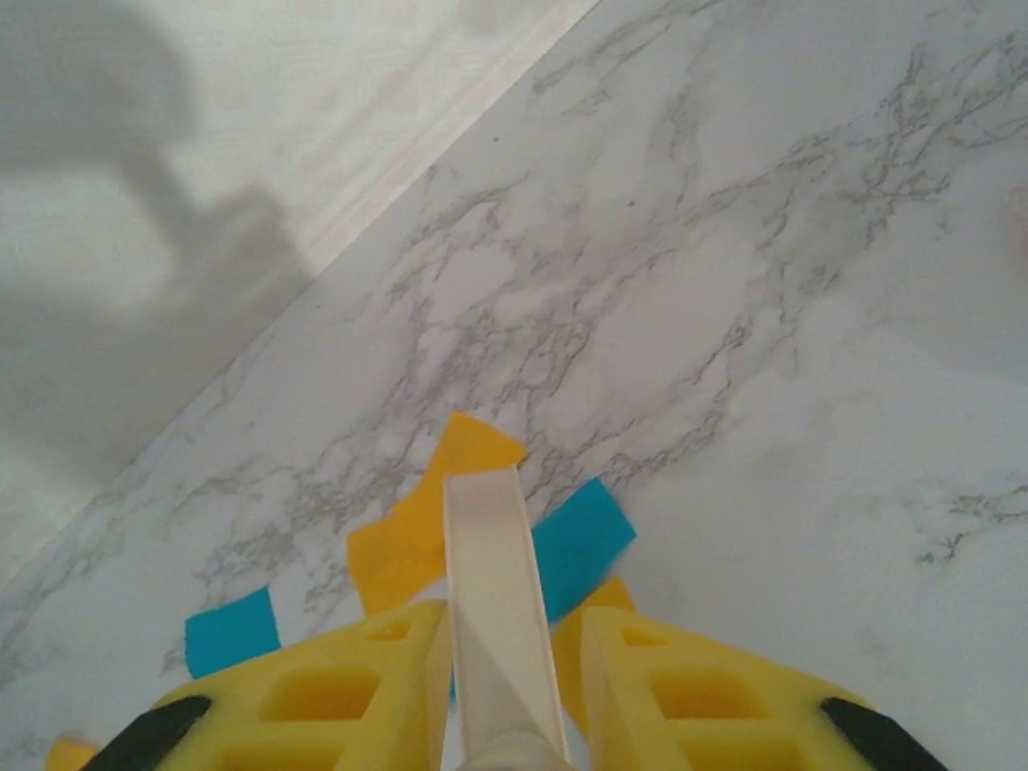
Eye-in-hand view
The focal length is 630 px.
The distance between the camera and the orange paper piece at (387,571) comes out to 0.309 metres.
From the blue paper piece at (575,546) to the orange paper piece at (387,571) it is 0.101 metres.
